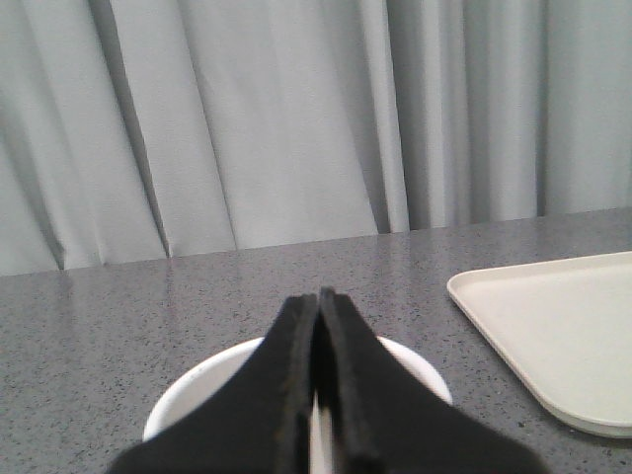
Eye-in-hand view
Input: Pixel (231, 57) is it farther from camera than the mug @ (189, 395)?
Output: yes
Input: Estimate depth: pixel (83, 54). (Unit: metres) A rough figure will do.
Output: Looks like 0.58 m.
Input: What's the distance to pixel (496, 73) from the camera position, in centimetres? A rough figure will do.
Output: 63 cm or so.
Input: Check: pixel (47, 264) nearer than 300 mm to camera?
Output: no
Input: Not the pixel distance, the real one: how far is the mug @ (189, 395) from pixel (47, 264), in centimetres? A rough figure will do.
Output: Looks like 53 cm.
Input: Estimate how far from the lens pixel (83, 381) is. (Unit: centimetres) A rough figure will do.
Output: Its depth is about 36 cm.
